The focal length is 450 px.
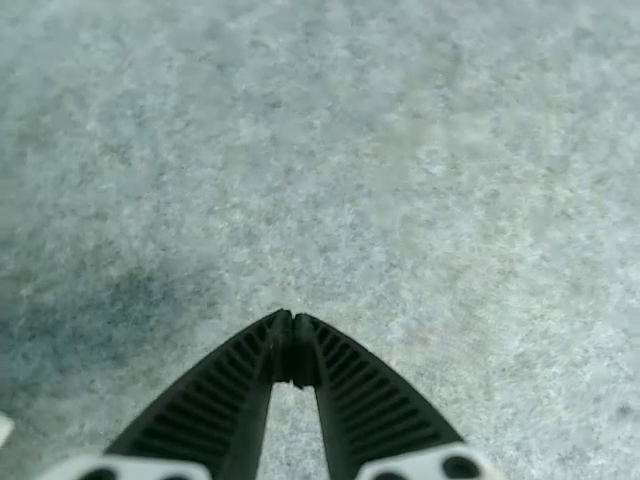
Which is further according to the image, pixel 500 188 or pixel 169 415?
pixel 500 188

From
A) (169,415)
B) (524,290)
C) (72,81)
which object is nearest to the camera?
(169,415)

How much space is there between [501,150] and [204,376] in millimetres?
151

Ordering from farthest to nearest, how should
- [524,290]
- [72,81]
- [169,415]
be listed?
[524,290], [72,81], [169,415]

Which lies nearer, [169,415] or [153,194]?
[169,415]

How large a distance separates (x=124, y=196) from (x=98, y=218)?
0.042 feet

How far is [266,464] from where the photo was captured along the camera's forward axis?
183 mm

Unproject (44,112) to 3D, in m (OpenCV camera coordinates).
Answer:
(-0.109, -0.049, 0.171)

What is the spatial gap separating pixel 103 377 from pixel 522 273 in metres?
0.175

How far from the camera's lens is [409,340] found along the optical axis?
0.617 feet

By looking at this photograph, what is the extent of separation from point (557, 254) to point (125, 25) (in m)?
0.198

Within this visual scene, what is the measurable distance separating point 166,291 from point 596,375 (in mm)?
186

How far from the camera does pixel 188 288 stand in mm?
177

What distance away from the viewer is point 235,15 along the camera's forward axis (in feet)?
0.583

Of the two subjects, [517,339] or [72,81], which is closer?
[72,81]

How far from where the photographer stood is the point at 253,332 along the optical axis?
0.379 feet

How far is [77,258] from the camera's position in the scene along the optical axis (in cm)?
17.3

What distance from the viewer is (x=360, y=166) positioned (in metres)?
0.184

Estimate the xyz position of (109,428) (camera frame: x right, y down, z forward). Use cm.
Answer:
(-8.7, 7.3, 17.6)

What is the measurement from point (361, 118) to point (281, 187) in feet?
0.141

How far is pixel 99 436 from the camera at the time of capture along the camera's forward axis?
0.578 ft

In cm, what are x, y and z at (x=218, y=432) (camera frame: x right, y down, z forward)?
(-2.2, 3.6, 8.5)

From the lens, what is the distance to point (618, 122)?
0.642ft
